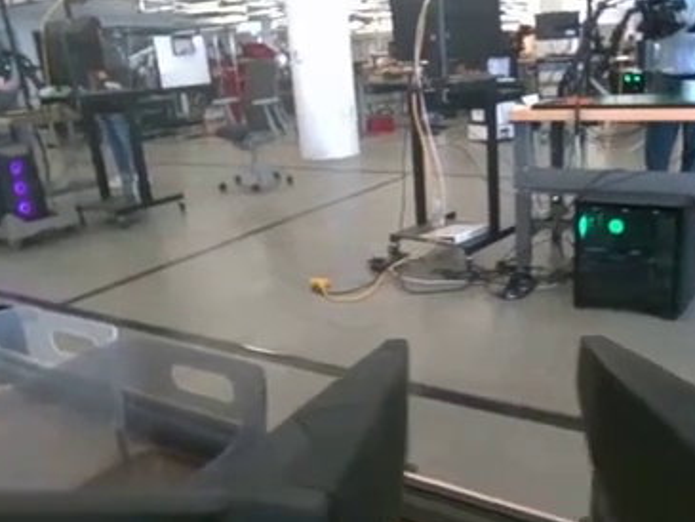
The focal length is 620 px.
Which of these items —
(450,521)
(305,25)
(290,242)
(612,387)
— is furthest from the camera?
(305,25)

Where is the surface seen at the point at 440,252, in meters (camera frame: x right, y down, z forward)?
(0.525, -0.048, 3.389)

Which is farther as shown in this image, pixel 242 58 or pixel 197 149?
pixel 197 149

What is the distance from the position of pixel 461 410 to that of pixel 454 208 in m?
2.152

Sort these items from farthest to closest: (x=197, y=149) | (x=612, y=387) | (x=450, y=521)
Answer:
(x=197, y=149) > (x=450, y=521) > (x=612, y=387)

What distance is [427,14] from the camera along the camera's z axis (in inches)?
115.28

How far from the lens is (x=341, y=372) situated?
7.542 feet

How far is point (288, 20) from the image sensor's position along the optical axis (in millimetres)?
4915

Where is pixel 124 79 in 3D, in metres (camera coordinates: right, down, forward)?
(-1.550, -1.292, 4.611)

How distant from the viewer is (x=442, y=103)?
9.723ft

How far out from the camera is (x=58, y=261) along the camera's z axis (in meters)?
4.043

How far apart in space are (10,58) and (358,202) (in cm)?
276.5

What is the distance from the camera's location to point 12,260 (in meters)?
4.178

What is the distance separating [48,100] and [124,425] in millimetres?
4646

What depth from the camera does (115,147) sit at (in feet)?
15.615

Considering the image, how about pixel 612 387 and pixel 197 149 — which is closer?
pixel 612 387

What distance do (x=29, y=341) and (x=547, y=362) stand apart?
1.973 meters

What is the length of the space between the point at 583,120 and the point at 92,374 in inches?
84.55

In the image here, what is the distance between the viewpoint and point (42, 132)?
479.8 cm

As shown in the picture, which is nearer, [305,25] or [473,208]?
[473,208]

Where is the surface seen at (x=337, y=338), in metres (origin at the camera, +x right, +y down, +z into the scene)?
(-0.027, 0.315, 2.575)

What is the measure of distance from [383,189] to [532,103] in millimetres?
2526

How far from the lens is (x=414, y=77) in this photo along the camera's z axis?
9.863 feet
